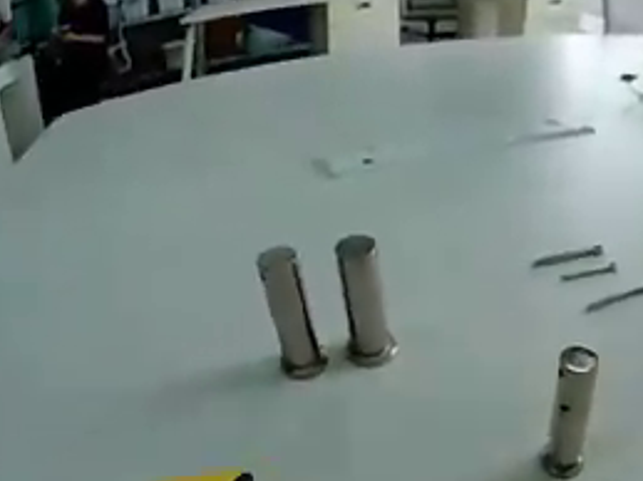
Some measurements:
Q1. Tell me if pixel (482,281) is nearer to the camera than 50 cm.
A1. yep

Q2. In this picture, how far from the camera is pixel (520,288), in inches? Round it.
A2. 12 in

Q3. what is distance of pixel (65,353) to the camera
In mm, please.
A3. 314 mm

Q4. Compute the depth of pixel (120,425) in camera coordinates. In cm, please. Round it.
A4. 25 cm

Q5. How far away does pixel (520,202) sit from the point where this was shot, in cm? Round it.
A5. 39 cm

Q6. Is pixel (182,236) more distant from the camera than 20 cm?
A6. yep

